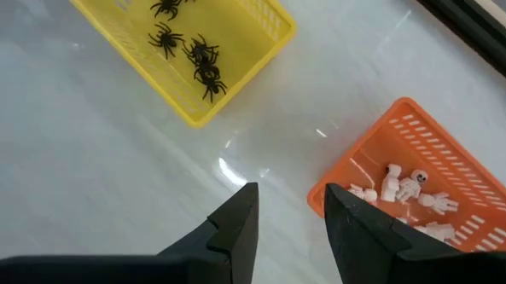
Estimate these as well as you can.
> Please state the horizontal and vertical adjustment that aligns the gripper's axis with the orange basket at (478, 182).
right: 16.0 cm, down: 4.7 cm
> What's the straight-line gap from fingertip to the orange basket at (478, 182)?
19.8 cm
